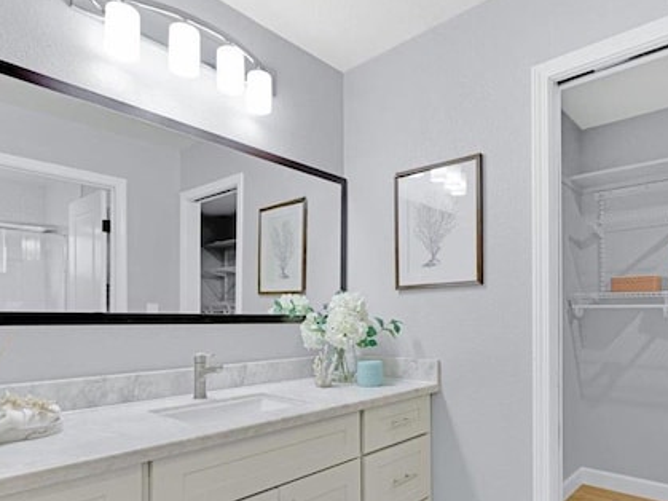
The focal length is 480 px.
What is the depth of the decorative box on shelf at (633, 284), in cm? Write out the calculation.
Opposite edges: (609, 283), (662, 283)
True size ~ 30.5 cm
Apparent size = 662 - 609 = 53 px
Distance from the camera = focal length * true size / apparent size = 480 * 30.5 / 53 = 276.2 cm
